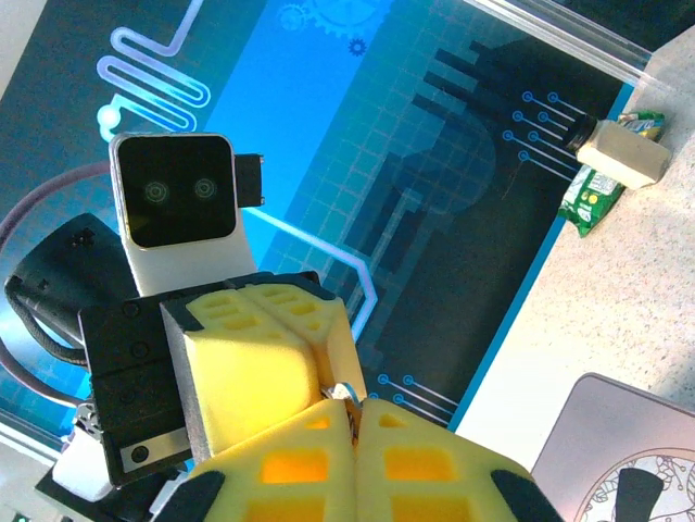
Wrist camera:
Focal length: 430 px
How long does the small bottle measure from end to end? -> 11 cm
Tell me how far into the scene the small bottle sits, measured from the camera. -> 47 cm
